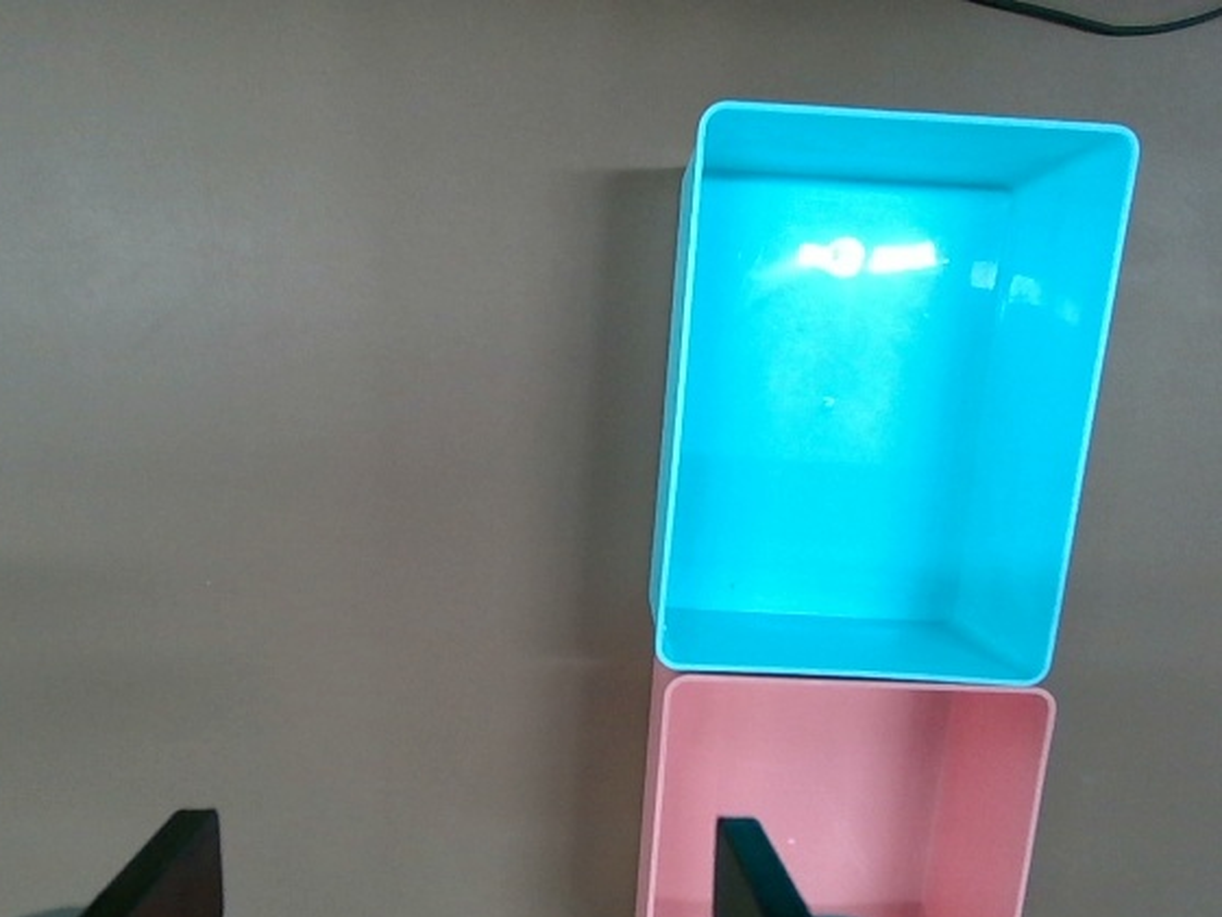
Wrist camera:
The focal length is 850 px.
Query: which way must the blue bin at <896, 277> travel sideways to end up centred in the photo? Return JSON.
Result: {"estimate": "left"}
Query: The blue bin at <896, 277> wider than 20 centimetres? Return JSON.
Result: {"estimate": true}
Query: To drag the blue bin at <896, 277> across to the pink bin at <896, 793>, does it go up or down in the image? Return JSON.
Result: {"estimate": "down"}
